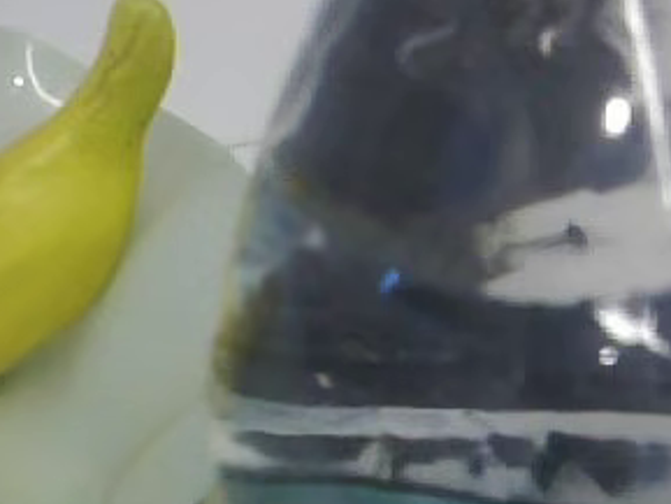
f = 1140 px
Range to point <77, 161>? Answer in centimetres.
23.0

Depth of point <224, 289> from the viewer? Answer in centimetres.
22.3

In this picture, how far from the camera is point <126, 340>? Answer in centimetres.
23.2

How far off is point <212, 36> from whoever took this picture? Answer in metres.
0.425

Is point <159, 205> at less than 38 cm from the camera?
Yes

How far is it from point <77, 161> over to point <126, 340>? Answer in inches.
1.4

